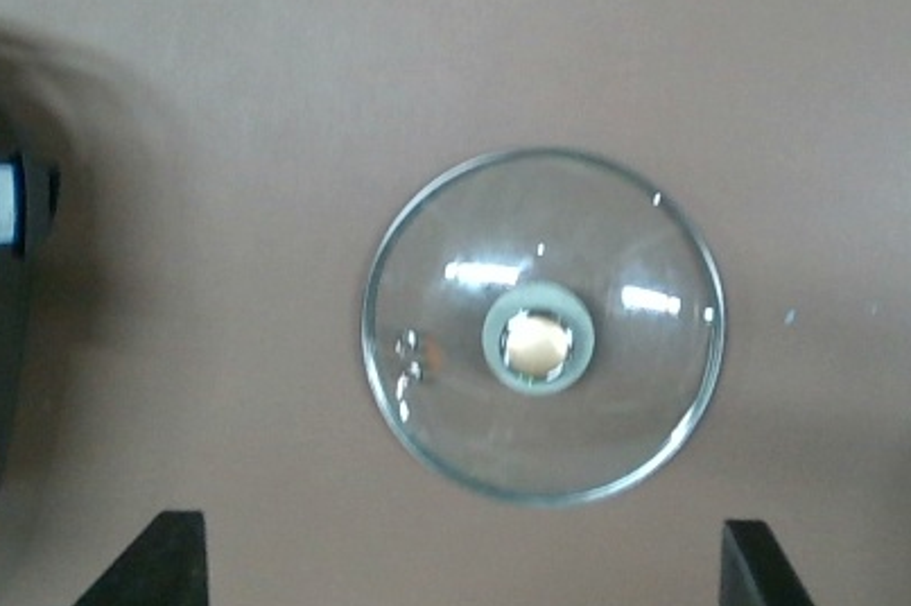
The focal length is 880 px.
How far does the camera sit from the lid at (545, 299) (cm)?
54.2 cm
Could a parallel gripper set to 60 cm close around the lid at (545, 299)? Reply YES or NO.
YES
